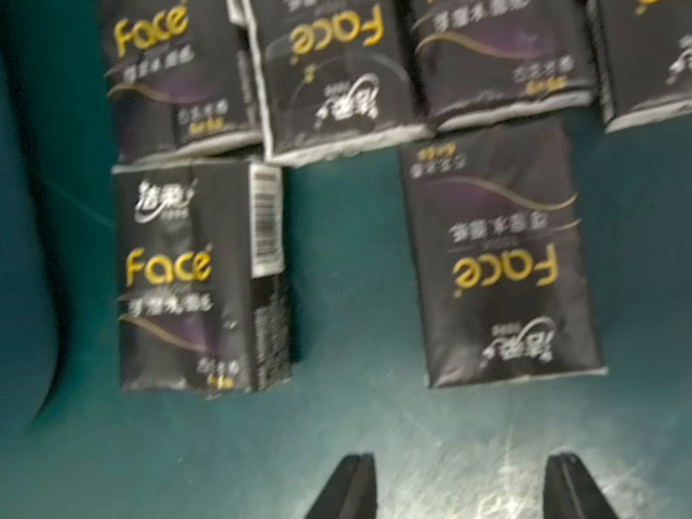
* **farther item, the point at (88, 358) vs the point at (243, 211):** The point at (88, 358).
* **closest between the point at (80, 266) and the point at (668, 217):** The point at (668, 217).
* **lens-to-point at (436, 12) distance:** 12.7 cm.
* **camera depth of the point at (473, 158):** 13.0 cm.
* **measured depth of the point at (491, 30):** 12.2 cm.
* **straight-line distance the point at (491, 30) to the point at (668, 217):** 7.2 cm.
